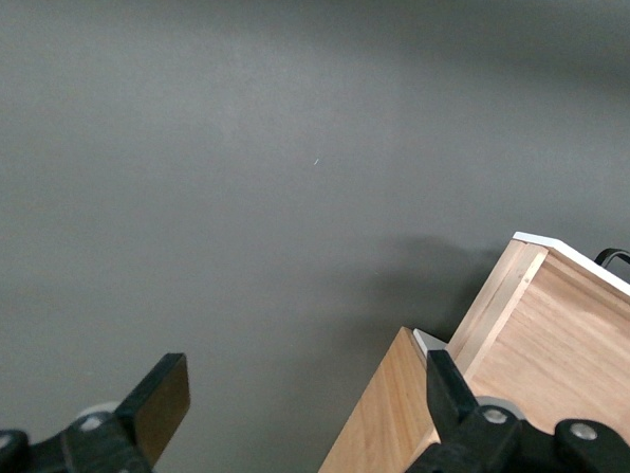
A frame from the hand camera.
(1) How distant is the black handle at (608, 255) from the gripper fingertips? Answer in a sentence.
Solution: The black handle at (608, 255) is located 387 mm from the end effector's fingertips.
